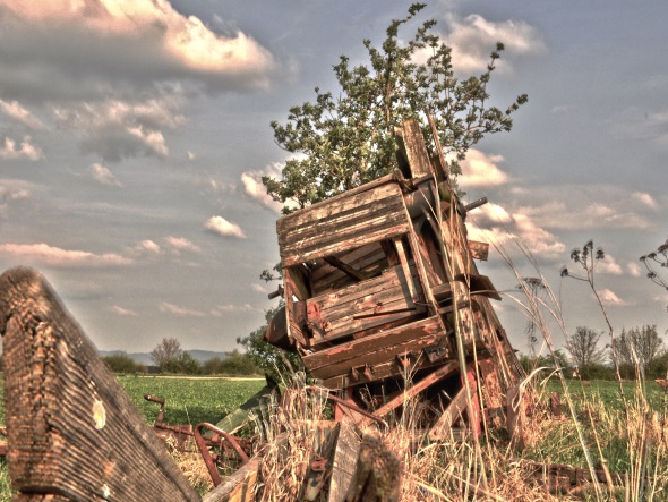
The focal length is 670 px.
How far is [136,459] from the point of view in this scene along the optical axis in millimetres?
1446

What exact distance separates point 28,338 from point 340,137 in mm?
13212

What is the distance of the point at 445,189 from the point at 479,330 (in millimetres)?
2165

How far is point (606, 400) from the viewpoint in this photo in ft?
55.1

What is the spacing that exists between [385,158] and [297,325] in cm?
622

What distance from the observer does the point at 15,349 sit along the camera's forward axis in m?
1.22

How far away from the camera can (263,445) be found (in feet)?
15.4

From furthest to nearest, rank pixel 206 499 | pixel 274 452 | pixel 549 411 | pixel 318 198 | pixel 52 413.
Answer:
pixel 318 198 > pixel 549 411 > pixel 274 452 > pixel 206 499 > pixel 52 413

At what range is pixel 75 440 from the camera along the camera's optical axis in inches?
49.9

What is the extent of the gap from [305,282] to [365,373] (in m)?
1.70

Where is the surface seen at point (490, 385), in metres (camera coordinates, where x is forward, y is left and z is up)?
(8.57, -1.98, -1.70)

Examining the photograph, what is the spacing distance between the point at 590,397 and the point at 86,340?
13952 millimetres

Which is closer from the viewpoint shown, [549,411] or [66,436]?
[66,436]

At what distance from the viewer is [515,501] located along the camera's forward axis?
490cm

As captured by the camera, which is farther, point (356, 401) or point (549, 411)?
point (549, 411)

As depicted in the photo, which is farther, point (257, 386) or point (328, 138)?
point (257, 386)

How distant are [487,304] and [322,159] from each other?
529 cm

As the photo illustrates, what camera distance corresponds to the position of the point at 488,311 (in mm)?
10362

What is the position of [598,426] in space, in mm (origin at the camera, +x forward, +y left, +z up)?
(9551, -3713, -2464)

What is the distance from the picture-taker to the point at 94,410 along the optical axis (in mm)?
1295

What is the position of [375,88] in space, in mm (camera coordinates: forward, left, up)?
(14599, -896, 3509)

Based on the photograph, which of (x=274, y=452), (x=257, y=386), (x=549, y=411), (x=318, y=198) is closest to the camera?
(x=274, y=452)

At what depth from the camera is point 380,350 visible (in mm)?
7706
